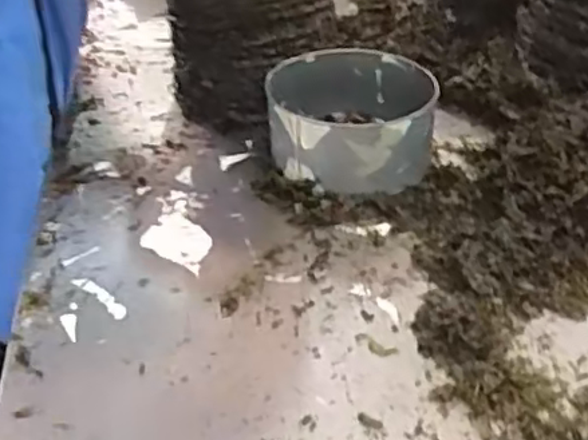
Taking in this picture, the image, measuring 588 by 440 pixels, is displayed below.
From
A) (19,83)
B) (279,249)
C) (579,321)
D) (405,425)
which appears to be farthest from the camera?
(19,83)

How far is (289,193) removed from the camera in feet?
2.621

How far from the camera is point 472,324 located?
638 millimetres

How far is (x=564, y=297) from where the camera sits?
681 millimetres

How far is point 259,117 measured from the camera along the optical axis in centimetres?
93.3

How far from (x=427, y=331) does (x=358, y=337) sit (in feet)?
0.195

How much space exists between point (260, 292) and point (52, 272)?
194 mm

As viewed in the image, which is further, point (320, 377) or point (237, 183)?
point (237, 183)

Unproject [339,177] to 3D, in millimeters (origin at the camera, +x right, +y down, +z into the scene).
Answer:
(50, -44, 794)

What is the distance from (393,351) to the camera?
64.2cm

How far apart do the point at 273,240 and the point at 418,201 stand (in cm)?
16.3

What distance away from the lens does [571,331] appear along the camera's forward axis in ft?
2.140

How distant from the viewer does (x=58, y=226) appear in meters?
0.782

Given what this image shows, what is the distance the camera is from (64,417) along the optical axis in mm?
599

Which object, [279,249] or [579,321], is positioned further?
[279,249]

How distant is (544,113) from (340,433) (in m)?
0.476

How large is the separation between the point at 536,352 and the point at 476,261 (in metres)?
0.108

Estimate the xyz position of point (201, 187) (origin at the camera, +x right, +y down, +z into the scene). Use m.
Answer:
(-0.095, -0.035, 0.835)

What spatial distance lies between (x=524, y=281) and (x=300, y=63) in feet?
1.229

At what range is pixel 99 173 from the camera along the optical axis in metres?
0.860

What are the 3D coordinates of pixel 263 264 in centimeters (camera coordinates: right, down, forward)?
(-2.6, 4.2, 72.9)

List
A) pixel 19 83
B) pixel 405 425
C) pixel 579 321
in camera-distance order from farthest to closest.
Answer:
pixel 19 83, pixel 579 321, pixel 405 425

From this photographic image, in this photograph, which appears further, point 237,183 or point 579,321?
point 237,183
